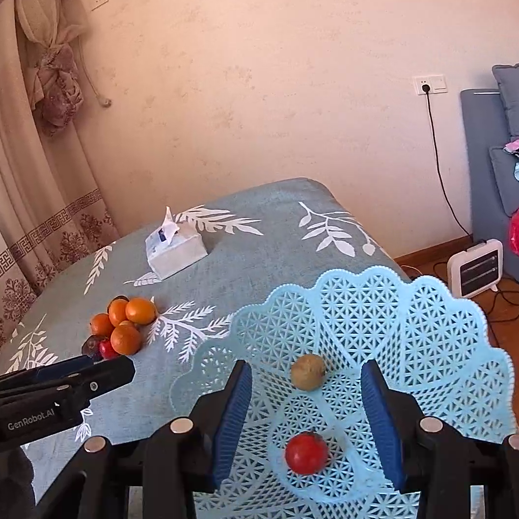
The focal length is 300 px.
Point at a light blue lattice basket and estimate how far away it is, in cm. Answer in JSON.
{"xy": [429, 325], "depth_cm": 19.5}
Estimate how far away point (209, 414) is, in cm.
8.5
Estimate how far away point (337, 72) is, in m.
1.005
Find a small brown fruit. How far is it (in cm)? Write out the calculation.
Position in the image: (307, 372)
Edges: (306, 390), (309, 353)
Size in the image = √((309 - 306)² + (390 - 353)²) = 37 px
Actual size ≈ 2.9 cm
Depth = focal length · actual size / size in the image = 300 · 2.9 / 37 = 23.5 cm
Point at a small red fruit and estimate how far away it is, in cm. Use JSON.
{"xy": [306, 452], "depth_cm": 16.1}
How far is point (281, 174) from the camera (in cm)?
120.5
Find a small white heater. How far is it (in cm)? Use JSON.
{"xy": [476, 267], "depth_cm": 116.9}
